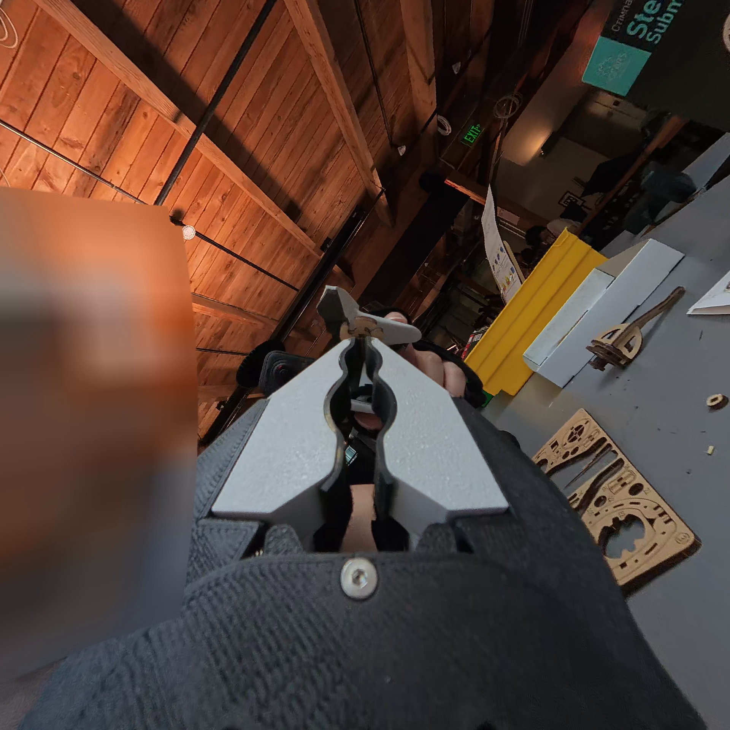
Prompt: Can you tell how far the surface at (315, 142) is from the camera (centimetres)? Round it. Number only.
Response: 333

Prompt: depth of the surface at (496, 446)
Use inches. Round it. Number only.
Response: 3

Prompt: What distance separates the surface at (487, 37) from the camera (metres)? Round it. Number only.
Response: 4.14

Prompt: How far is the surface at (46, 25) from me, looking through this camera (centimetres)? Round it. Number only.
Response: 156

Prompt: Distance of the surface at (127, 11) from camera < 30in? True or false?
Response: False.

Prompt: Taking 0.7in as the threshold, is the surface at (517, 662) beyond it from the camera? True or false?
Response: True.

